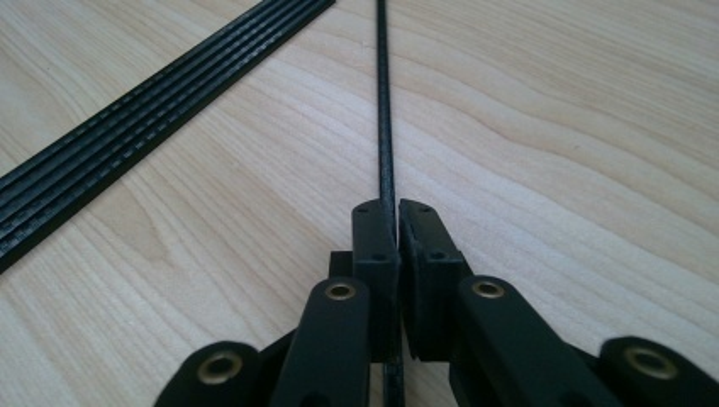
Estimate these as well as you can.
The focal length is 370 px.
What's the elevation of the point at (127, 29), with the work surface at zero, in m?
It's 0.000m up.
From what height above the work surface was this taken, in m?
It's 0.109m up.
